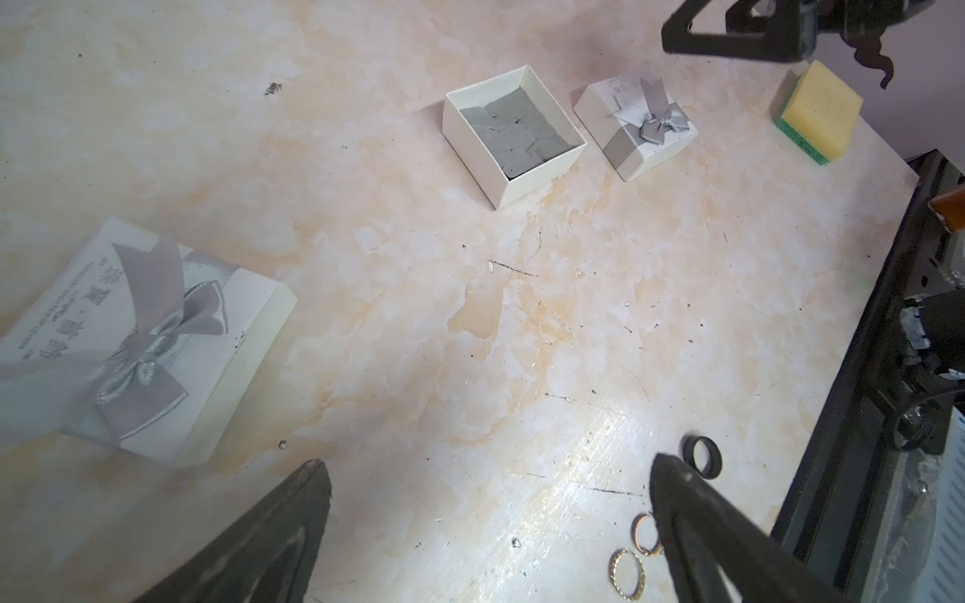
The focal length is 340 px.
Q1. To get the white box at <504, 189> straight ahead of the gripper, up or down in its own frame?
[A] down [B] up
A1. B

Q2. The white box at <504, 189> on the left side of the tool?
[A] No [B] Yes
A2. A

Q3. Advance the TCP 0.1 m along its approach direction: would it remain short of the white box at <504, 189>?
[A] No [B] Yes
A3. B

